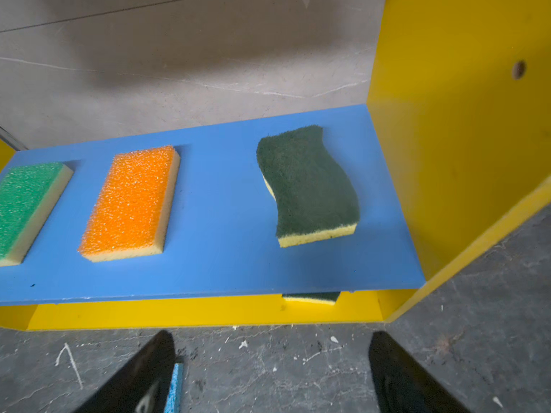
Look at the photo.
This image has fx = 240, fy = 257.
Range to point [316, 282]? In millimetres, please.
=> Point [316, 282] sits 187 mm from the camera.
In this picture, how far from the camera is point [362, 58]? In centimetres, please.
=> The z-distance from the camera to point [362, 58] is 39.3 cm.
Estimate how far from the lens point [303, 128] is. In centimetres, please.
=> Seen from the camera, point [303, 128] lies at a depth of 24.7 cm.
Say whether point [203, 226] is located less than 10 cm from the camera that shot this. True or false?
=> False
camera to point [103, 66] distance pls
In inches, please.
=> The distance from the camera to point [103, 66] is 17.1 in.
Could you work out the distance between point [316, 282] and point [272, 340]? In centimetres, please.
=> The estimated distance from point [272, 340] to point [316, 282] is 15.5 cm.
